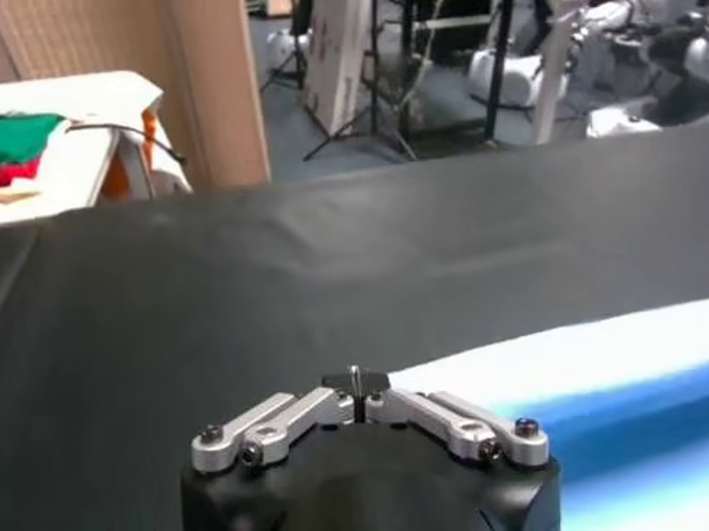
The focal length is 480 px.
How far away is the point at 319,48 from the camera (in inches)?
104.65

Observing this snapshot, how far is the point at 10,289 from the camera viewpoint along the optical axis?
0.396 metres

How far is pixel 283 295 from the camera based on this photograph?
38.3 centimetres

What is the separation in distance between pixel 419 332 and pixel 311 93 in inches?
111.39

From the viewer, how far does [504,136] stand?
254.5cm

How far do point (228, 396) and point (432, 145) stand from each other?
2.335 meters

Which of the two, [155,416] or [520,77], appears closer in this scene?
[155,416]

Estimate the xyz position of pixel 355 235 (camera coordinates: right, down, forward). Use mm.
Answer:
(1, -27, 444)

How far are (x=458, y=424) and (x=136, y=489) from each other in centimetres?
19.4

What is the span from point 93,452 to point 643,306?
393mm

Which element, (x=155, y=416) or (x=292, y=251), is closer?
(x=155, y=416)

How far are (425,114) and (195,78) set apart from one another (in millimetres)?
1589

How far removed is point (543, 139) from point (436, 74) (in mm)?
1868

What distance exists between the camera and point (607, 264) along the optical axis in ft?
1.319

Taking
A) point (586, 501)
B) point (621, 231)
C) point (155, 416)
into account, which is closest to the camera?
point (586, 501)

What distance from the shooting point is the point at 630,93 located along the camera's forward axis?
2973 mm

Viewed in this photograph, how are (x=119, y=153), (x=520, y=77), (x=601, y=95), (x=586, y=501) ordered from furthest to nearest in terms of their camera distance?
(x=601, y=95) > (x=520, y=77) > (x=119, y=153) > (x=586, y=501)

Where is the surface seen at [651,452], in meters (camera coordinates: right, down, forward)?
(0.158, 0.099, 0.256)

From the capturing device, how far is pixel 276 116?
116.27 inches

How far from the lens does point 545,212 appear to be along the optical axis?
1.528 ft

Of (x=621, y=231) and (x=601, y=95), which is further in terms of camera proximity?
(x=601, y=95)

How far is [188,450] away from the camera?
0.906ft

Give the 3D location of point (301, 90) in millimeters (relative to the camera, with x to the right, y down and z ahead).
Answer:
(-373, -1213, 3270)
